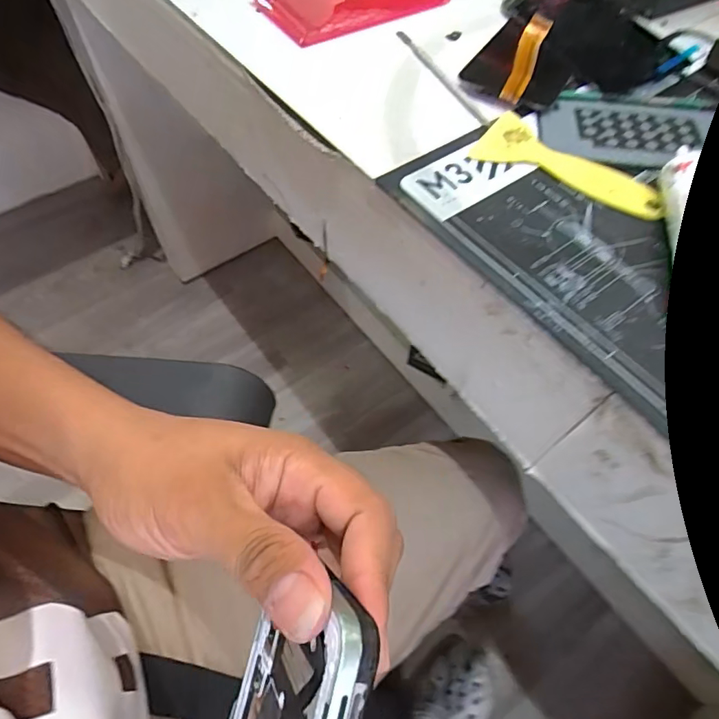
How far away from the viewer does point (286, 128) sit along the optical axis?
369 mm

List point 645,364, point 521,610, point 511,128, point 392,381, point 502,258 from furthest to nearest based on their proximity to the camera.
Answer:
point 392,381
point 521,610
point 511,128
point 502,258
point 645,364

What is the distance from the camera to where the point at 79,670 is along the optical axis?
23.0 centimetres

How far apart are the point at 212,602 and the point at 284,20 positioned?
458mm

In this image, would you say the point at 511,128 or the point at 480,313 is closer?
the point at 480,313

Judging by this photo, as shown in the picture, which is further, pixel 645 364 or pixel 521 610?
pixel 521 610

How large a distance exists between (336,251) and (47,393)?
0.837 ft

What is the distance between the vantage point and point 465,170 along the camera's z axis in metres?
0.325

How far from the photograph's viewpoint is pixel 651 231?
11.81 inches

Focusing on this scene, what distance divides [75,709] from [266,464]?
0.472 ft

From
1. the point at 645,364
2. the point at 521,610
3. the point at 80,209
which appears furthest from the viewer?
the point at 80,209

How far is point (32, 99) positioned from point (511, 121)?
46.67 inches

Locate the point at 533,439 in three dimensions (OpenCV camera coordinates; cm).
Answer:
(11.1, 5.1, 32.5)

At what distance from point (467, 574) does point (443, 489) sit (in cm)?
7.5

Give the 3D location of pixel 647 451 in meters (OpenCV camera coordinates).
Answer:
(0.140, 0.045, 0.246)

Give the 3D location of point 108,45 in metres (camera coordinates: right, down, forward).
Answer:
(-0.377, -0.472, 0.760)

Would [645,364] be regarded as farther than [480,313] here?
No

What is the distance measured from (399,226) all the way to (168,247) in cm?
106.0

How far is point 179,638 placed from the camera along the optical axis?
335mm

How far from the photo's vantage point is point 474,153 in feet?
1.089

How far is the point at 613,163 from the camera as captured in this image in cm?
33.0

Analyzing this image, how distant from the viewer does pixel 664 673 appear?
81.4 cm

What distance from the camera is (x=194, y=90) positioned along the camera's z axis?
491 millimetres
